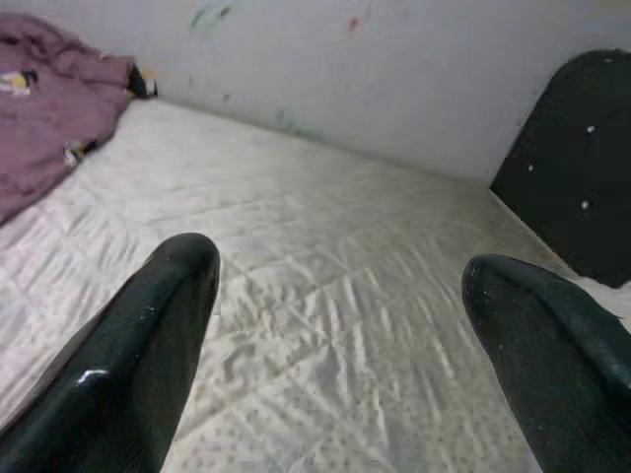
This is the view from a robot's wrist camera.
**Question:** Which one's further back, pixel (x=415, y=332) or pixel (x=173, y=300)?
A. pixel (x=415, y=332) B. pixel (x=173, y=300)
**Answer:** A.

**Question:** What's the distance between pixel (x=568, y=327) and pixel (x=236, y=340)?
A. 51.7 centimetres B. 78.2 centimetres
**Answer:** A.

**Question:** Estimate the distance from the camera to pixel (x=302, y=234).
A. 46.2 centimetres B. 146.2 centimetres C. 82.2 centimetres
**Answer:** C.

**Question:** Depth check: is pixel (x=269, y=309) in front of pixel (x=568, y=327) from the camera's point of view?
A. Yes B. No
**Answer:** B.

**Question:** As seen in the photo, which lies farther from the camera: pixel (x=575, y=267) or pixel (x=236, y=340)?
A. pixel (x=236, y=340) B. pixel (x=575, y=267)
**Answer:** B.

**Question:** How far would I have to move to get from pixel (x=415, y=332) to pixel (x=575, y=267) in a straight line?
A. 14.5 centimetres B. 6.7 centimetres C. 31.3 centimetres D. 67.7 centimetres
**Answer:** D.

